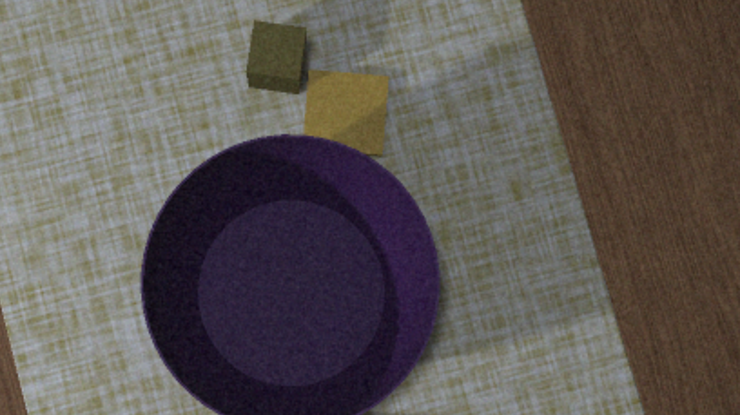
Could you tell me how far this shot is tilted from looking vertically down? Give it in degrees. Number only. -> 10
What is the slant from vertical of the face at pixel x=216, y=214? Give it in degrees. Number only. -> 20
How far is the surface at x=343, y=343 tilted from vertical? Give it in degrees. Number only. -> 90
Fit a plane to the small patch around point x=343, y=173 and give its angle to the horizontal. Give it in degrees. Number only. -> 77
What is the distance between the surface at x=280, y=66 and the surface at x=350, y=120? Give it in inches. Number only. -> 3.1
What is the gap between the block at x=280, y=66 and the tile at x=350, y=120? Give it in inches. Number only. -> 0.2
